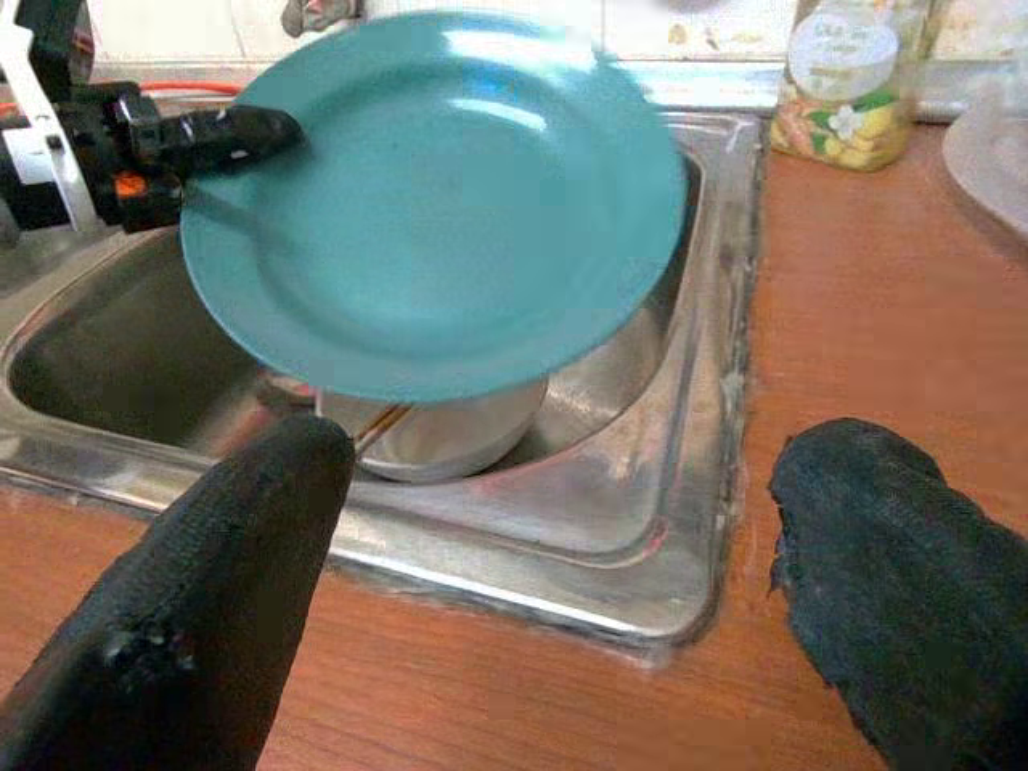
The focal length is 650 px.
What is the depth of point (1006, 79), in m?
0.422
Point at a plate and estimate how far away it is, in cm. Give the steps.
Pixel: (424, 201)
Opposite edges: (183, 207), (685, 207)
Apparent size = 685 - 183 = 502 px
Real size: about 22.4 cm
Depth = focal length * real size / apparent size = 650 * 22.4 / 502 = 29.0 cm
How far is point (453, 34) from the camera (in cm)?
33.4
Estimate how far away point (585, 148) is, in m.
0.304
